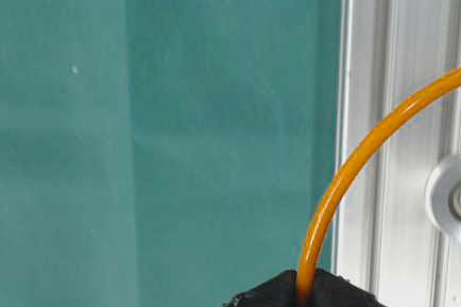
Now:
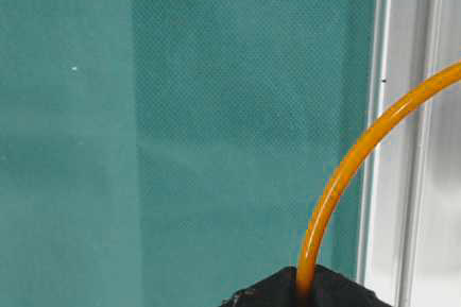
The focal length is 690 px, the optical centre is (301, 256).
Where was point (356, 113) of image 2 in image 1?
[328, 106]
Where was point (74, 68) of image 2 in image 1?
[75, 69]
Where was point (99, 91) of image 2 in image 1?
[96, 90]
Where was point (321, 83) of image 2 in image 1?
[295, 79]
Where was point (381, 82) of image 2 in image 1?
[347, 74]
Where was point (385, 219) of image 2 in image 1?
[354, 199]
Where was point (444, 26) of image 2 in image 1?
[401, 24]
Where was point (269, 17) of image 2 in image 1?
[247, 21]
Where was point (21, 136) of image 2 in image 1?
[27, 131]
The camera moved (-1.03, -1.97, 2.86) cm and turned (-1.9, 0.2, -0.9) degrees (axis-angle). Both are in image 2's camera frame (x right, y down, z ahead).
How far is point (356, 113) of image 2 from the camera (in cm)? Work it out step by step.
Match in image 1: (328, 106)
Lens distortion: small
Corrected for the turn = (328, 106) rotated by (1.9, -0.2, 0.9) degrees = (328, 82)
Shift in y = 82 − 113 = -31 px
Pixels from centre = 82 − 256 = -174 px
Depth = (focal length × move down − pixels from centre × move ahead) ÷ shift = (690 × (-1.97) − (-174) × 2.86) ÷ (-31) = (-1359.3 − (-497.64)) ÷ (-31) = -861.66 ÷ (-31) = 27.8 cm
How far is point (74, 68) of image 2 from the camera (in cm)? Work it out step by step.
Match in image 1: (75, 69)
Lens distortion: small
Corrected for the turn = (75, 69) rotated by (1.9, -0.2, 0.9) degrees = (73, 40)
Shift in y = 40 − 68 = -28 px
Pixels from centre = 40 − 256 = -216 px
Depth = (focal length × move down − pixels from centre × move ahead) ÷ shift = (690 × (-1.97) − (-216) × 2.86) ÷ (-28) = (-1359.3 − (-617.76)) ÷ (-28) = -741.54 ÷ (-28) = 26.5 cm
